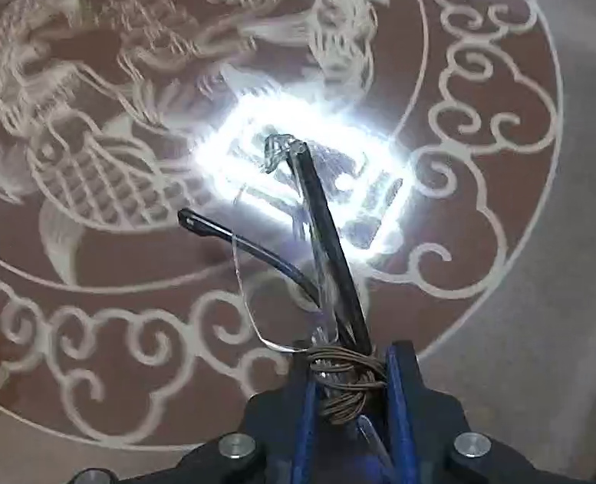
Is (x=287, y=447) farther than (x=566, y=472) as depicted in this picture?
No

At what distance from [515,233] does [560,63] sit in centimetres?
8.3

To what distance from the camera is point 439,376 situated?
13.3 cm

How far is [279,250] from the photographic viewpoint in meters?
0.15

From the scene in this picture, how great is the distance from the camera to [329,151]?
162mm

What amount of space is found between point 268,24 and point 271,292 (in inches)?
4.46

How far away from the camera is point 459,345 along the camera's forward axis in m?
0.14

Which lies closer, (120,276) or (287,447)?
(287,447)

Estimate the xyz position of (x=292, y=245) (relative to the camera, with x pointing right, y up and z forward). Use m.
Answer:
(-0.002, -0.001, 0.151)

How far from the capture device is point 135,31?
0.19 meters

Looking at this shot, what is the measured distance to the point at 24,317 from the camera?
15.6 centimetres

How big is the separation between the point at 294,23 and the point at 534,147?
0.357 ft

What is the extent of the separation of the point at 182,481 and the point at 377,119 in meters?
0.13

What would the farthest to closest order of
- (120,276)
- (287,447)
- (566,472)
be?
1. (120,276)
2. (566,472)
3. (287,447)

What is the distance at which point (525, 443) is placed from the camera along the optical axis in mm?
123

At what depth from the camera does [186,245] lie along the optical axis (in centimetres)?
15.7

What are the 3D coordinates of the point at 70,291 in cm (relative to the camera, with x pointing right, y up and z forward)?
(-8.2, -1.8, 15.6)

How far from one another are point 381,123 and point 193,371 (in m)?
0.11

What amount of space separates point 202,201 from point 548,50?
15.2 centimetres

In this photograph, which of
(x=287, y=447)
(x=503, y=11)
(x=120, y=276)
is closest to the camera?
(x=287, y=447)

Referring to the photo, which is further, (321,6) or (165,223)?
(321,6)

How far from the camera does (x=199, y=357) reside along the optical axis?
144mm

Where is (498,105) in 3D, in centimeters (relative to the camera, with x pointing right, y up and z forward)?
(7.4, 5.1, 16.1)
